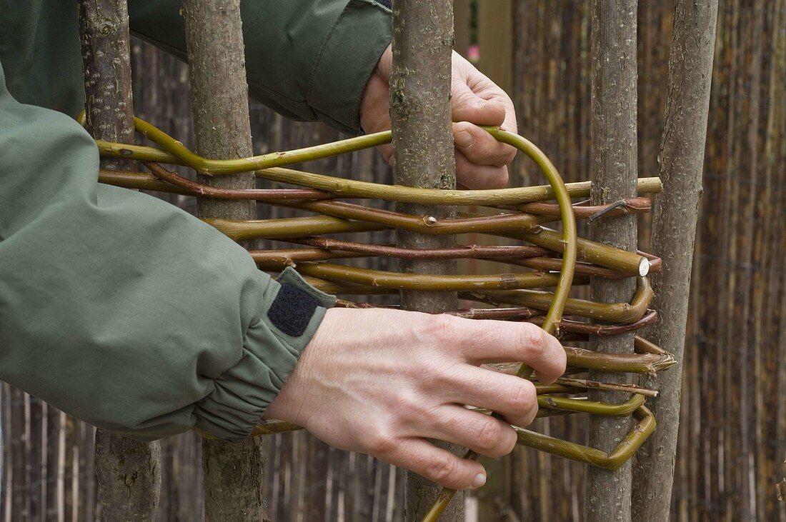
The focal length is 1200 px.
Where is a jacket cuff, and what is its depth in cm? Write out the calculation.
Pixel: (262, 361)
Edge pixels: (215, 435), (309, 285)
Size in pixels = sqrt((309 - 215)^2 + (435 - 285)^2) = 177 px
Actual size ≈ 8.6 cm
Depth = focal length * actual size / size in pixels = 1200 * 8.6 / 177 = 58.3 cm
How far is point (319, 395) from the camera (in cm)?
58.9
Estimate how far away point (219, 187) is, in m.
0.648
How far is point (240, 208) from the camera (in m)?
0.652
